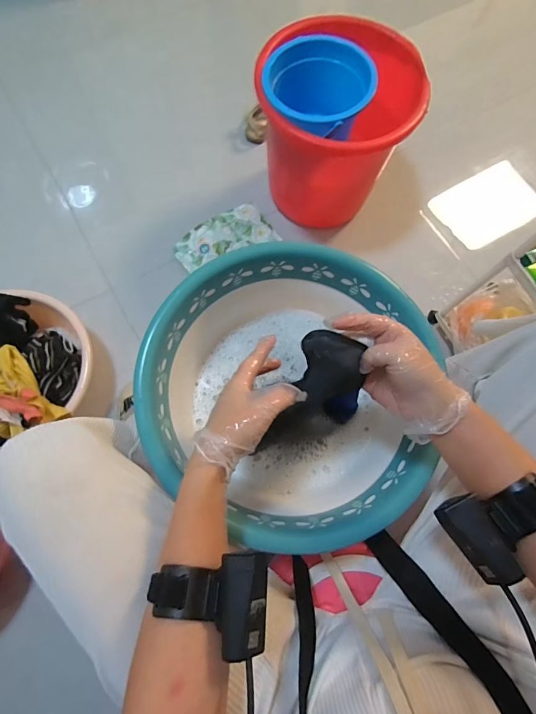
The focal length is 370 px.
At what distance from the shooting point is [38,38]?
1363mm

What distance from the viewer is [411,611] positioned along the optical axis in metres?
0.388

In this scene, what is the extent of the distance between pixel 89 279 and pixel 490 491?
2.913 feet

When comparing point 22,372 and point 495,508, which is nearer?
point 495,508

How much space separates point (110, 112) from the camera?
1640 millimetres

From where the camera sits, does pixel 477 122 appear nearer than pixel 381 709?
No

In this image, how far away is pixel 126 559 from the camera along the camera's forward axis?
0.318 m

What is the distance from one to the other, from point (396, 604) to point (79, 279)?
0.885 metres

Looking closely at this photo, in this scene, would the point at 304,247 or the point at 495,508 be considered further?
the point at 304,247

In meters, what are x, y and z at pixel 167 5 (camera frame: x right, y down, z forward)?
(-0.395, -1.389, 1.452)

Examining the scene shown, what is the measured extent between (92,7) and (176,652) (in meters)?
1.977

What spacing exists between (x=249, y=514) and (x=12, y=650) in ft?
2.135

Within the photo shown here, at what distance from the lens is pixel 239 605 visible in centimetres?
27.6

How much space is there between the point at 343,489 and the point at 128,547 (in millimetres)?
301

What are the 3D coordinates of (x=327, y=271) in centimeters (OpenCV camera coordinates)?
(8.3, -11.8, 50.7)

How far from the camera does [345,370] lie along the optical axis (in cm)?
36.3

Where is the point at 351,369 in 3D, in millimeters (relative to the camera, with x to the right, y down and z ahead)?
(83, 13, 365)

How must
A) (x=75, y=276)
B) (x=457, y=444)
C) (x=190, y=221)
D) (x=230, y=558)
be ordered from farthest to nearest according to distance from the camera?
1. (x=190, y=221)
2. (x=75, y=276)
3. (x=457, y=444)
4. (x=230, y=558)

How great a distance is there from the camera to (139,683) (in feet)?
0.862

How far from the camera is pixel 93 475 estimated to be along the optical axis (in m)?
0.329

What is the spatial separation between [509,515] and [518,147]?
1208mm

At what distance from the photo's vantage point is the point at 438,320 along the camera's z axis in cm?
83.8

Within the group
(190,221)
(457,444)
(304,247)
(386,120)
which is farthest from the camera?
(190,221)
